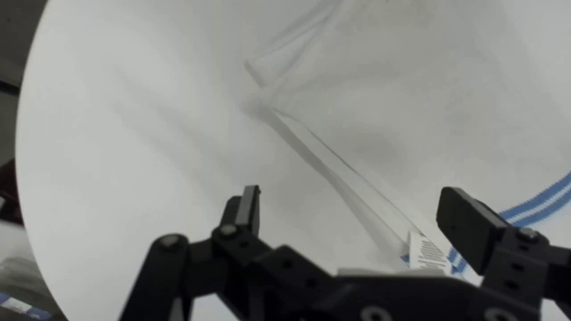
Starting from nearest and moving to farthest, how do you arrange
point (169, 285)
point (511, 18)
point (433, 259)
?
point (169, 285) → point (511, 18) → point (433, 259)

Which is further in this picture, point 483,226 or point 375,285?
point 483,226

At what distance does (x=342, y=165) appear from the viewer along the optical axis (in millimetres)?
305

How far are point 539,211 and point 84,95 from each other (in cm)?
44.0

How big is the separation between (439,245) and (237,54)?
0.912 feet

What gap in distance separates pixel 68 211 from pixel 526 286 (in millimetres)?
391

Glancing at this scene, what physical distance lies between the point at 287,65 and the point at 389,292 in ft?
0.697

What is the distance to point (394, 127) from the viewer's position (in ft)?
0.935

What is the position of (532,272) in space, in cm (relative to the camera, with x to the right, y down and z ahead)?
(6.7, 3.0, 9.0)

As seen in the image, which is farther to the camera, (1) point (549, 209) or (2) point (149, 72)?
(1) point (549, 209)

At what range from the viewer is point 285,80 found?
0.892 ft

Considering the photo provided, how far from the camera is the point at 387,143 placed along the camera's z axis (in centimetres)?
29.2

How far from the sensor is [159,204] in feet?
1.102

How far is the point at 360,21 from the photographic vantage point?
249 mm

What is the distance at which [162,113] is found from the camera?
290mm

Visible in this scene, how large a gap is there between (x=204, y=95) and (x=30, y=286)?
0.580 meters

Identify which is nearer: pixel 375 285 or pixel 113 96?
pixel 375 285

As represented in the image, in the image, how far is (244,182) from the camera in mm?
320

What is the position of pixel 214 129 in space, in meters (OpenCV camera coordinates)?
(-0.066, -0.030, 0.295)

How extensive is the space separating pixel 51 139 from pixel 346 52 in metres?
0.279

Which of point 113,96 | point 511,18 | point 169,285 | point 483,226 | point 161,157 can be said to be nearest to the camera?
point 169,285

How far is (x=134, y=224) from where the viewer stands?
1.147 feet

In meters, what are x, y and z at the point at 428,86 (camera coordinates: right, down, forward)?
(0.115, -0.062, 0.268)
